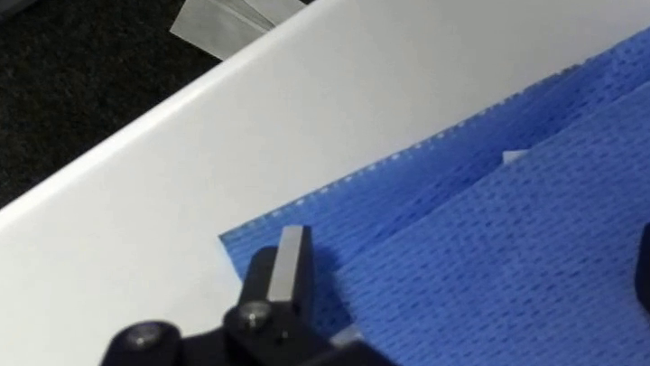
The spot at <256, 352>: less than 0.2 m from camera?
yes
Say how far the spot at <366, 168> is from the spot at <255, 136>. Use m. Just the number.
0.030
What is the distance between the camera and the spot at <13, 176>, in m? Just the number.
1.008
